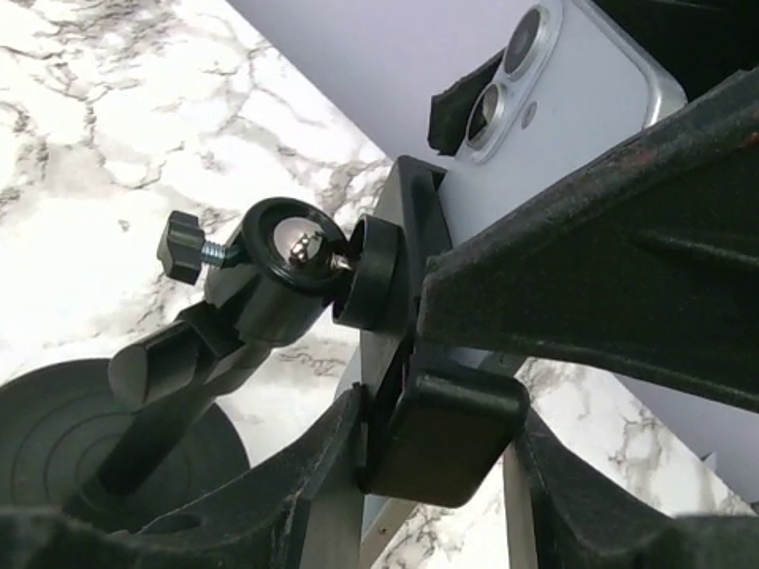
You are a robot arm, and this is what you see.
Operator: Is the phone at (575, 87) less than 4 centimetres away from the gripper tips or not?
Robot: No
